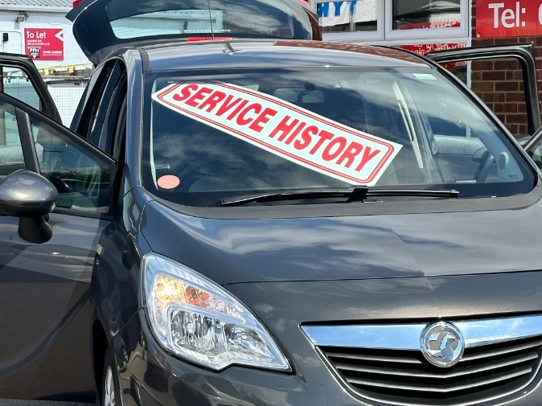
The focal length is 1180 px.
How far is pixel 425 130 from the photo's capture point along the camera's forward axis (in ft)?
16.3

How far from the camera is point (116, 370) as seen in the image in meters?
4.06

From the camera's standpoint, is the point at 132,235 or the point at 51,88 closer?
the point at 132,235

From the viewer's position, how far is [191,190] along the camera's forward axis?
14.1 ft

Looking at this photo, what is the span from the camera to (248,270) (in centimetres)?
372

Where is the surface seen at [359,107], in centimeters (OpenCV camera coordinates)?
(37, -40, 490)

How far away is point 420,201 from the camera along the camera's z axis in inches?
168

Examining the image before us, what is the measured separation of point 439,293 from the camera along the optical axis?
363 centimetres

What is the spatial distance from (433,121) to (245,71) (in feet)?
2.71

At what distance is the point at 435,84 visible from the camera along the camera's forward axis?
5.17 m

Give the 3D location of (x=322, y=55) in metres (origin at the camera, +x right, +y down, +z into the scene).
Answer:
(0.22, -0.65, 5.18)

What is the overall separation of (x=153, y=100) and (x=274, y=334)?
5.02ft

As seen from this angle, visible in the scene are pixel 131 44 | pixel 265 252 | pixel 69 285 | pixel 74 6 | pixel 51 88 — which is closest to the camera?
pixel 265 252

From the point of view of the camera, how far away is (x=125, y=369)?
393 cm

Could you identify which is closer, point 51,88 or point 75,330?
point 75,330

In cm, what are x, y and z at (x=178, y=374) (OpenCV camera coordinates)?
(-29, 53, 364)

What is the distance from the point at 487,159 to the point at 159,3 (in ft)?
11.9

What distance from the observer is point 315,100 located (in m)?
4.86

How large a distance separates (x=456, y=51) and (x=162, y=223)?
7.53ft

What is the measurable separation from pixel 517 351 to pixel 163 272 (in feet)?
3.76

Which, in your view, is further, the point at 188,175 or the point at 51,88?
the point at 51,88

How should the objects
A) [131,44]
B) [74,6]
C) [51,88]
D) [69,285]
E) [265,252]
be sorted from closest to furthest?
1. [265,252]
2. [69,285]
3. [131,44]
4. [74,6]
5. [51,88]

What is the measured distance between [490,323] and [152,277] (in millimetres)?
1091
